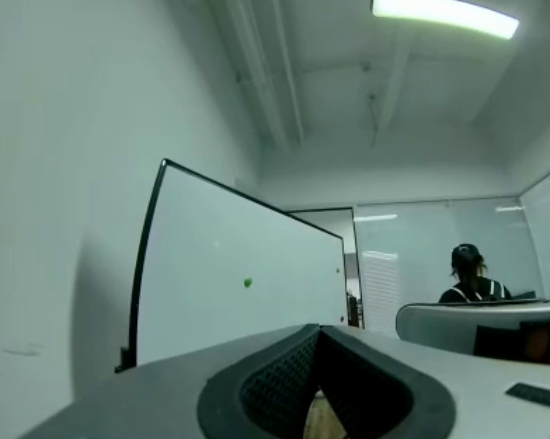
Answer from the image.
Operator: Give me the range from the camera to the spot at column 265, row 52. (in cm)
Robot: 185.7 cm
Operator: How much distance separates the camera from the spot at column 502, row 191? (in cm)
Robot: 196.7 cm
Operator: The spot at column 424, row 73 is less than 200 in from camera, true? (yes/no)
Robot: yes
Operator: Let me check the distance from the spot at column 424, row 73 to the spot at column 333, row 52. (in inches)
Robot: 45.4 in
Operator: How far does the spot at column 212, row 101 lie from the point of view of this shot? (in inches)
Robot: 68.7 in
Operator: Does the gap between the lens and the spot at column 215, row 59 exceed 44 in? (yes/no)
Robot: yes
